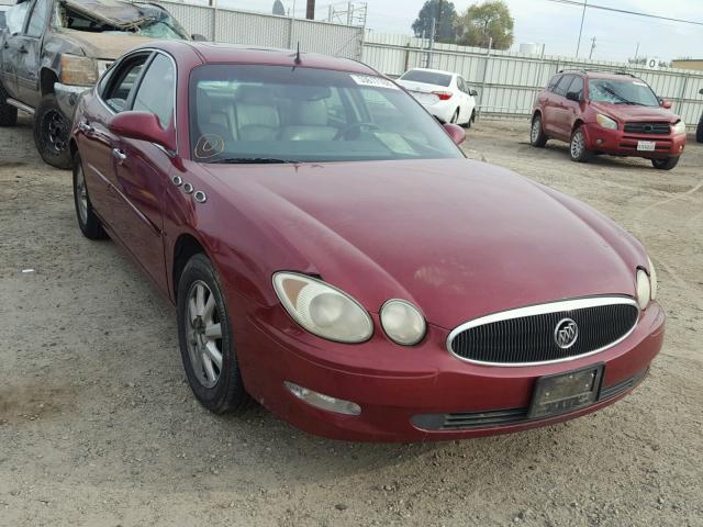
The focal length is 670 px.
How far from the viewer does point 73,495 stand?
232 cm

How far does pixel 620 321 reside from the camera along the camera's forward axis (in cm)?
249

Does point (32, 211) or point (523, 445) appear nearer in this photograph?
point (523, 445)

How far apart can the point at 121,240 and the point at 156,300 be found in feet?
1.36

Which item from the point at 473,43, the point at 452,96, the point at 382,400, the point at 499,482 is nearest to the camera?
the point at 382,400

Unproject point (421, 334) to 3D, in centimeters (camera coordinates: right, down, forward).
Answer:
(23, 23, 217)

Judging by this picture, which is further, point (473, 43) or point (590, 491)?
point (473, 43)

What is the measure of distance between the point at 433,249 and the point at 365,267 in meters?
0.30

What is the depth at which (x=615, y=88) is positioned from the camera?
12570mm

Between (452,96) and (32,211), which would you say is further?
(452,96)

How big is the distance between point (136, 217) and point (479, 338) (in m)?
2.13

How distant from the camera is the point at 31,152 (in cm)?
854

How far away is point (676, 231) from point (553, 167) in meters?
4.51

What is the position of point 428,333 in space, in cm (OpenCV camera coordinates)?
(25, 23, 217)

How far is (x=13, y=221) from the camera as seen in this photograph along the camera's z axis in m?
5.61

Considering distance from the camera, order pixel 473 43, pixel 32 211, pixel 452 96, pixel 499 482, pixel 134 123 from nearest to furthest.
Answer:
pixel 499 482
pixel 134 123
pixel 32 211
pixel 452 96
pixel 473 43

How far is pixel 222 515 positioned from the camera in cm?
227

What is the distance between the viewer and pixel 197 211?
2779 millimetres

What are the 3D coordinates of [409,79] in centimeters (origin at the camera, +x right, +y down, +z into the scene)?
(141, -449, 1627)

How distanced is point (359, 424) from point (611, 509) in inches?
39.2

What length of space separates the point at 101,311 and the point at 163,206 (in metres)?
1.12

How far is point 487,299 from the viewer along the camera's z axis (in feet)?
7.34

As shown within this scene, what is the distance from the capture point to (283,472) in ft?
8.27
